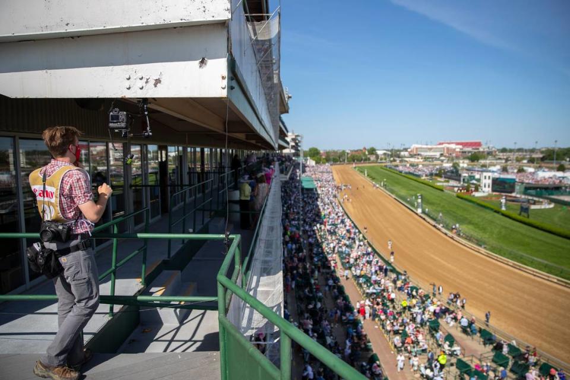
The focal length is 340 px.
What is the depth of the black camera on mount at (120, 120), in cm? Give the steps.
Opposite edges: (117, 108), (117, 130)
Physical span ≈ 21.7 cm
Span in pixels = 130 − 108 = 22 px
Depth = focal length × physical span / span in pixels = 340 × 21.7 / 22 = 335.4 cm
